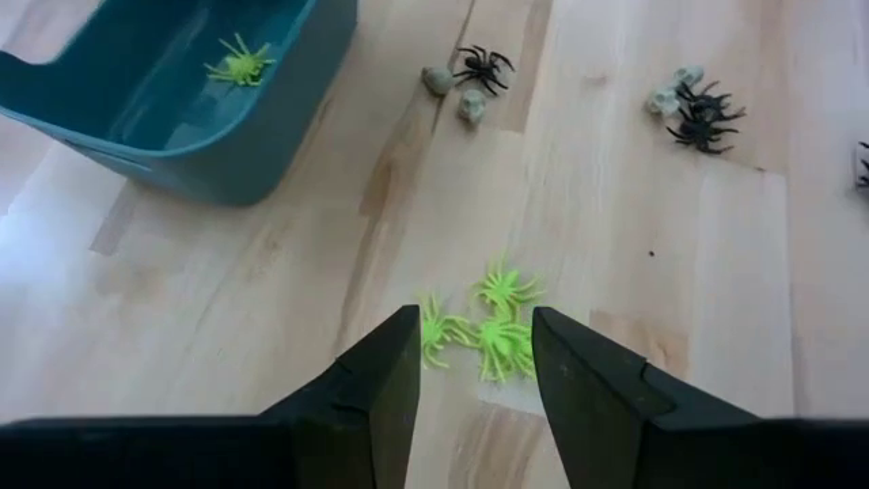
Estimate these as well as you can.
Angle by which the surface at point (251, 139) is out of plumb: 11 deg
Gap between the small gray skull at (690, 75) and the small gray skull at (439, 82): 12 cm
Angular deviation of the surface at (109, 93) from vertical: 15 deg
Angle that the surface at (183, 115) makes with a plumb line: 88 deg
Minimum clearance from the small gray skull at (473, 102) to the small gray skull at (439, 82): 1 cm
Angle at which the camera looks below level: 69 deg
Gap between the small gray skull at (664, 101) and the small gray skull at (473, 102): 9 cm
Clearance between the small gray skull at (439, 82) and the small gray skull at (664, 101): 10 cm
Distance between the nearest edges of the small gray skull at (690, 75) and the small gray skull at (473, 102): 11 cm
